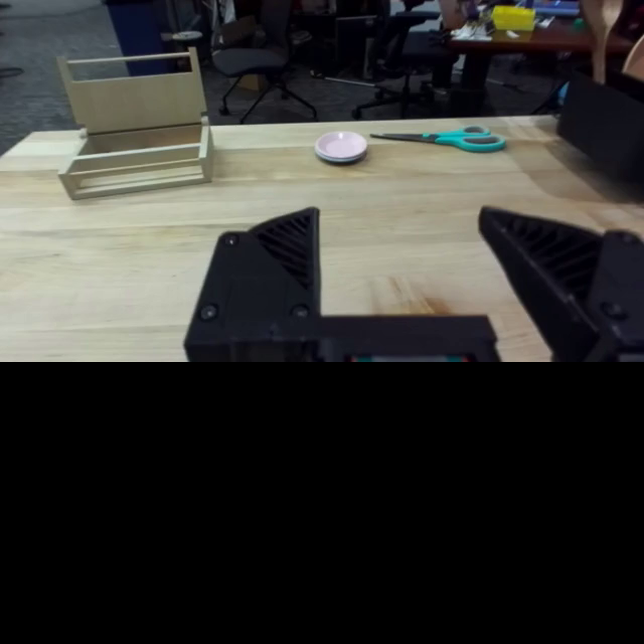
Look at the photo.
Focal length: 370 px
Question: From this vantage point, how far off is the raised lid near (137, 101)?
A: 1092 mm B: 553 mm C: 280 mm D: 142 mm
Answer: B: 553 mm

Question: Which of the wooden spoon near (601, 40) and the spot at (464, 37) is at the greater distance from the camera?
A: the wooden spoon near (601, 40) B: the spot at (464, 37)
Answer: B: the spot at (464, 37)

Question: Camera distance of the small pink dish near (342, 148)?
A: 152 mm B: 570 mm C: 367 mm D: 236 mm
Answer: B: 570 mm

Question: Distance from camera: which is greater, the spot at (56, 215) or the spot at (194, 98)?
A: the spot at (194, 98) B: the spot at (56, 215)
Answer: A: the spot at (194, 98)

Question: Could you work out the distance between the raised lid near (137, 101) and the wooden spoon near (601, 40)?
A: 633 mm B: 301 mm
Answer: A: 633 mm

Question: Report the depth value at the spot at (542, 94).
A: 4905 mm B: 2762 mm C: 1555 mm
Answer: B: 2762 mm

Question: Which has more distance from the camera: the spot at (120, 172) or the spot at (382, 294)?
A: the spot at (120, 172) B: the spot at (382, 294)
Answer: A: the spot at (120, 172)

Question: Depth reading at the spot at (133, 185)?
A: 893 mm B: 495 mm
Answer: B: 495 mm

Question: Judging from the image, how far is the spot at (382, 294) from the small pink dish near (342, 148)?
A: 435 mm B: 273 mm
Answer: B: 273 mm

